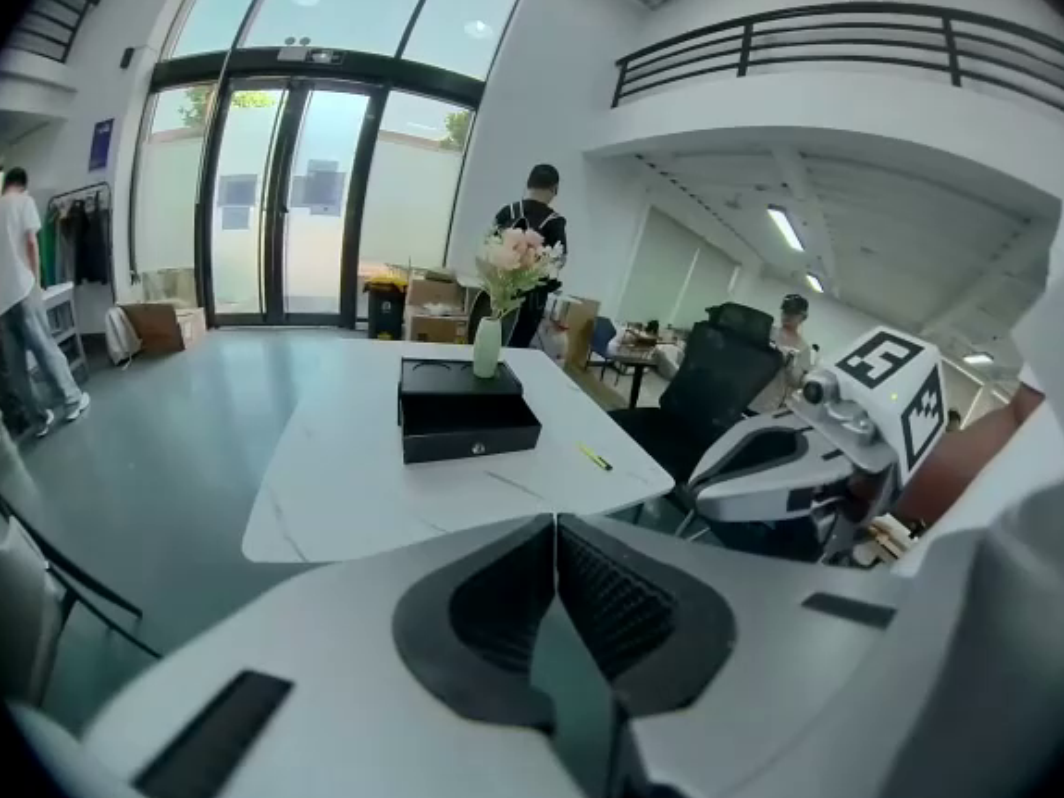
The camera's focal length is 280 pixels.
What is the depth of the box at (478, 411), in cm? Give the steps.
True size ≈ 25.3 cm
Edges: (398, 411), (532, 411)
Size in pixels = 532 − 398 = 134 px
Depth = focal length × true size / size in pixels = 280 × 25.3 / 134 = 52.9 cm
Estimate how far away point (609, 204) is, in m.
3.085
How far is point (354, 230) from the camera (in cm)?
215.6
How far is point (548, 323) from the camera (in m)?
2.791
